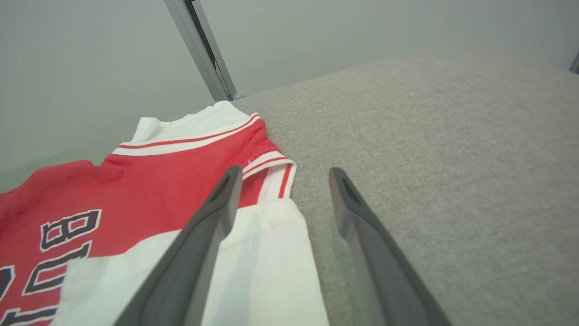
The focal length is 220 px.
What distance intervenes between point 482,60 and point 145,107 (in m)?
0.693

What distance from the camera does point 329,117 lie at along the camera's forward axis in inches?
8.12

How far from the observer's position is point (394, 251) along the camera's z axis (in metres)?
0.067

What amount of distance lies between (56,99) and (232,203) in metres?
0.770

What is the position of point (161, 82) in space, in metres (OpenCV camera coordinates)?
(-0.320, -0.196, 0.552)

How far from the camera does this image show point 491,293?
88 mm

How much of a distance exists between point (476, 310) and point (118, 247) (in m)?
0.191

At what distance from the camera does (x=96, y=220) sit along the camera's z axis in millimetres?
159

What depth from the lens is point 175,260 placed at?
0.062 metres

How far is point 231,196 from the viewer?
0.286ft

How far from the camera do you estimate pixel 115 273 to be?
0.381 feet

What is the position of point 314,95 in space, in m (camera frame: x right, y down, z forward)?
(0.030, -0.075, 0.254)

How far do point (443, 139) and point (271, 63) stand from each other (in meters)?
0.488

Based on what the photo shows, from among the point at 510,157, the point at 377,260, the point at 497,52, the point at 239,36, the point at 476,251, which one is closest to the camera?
the point at 377,260

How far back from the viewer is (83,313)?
10.3 cm

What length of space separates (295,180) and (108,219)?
5.49 inches

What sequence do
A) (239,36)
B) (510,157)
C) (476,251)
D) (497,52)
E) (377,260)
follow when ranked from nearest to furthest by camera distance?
(377,260), (476,251), (510,157), (497,52), (239,36)

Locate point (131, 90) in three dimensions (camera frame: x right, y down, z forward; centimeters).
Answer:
(-40.1, -17.8, 55.7)

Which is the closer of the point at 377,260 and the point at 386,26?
the point at 377,260

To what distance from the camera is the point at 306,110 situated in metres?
0.225

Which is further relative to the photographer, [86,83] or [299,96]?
[86,83]

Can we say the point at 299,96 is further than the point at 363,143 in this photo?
Yes

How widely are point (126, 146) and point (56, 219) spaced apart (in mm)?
84
